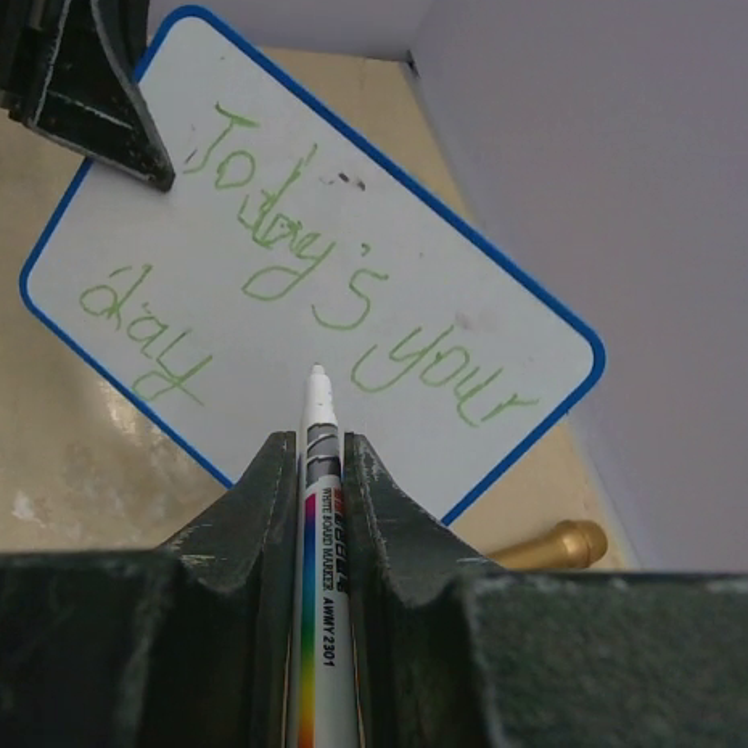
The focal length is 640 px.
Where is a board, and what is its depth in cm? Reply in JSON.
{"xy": [291, 253], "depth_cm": 34.9}
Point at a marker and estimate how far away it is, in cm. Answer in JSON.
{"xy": [324, 711], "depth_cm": 8.8}
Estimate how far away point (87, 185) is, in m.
0.367
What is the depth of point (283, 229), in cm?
34.7
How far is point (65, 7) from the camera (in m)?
0.325
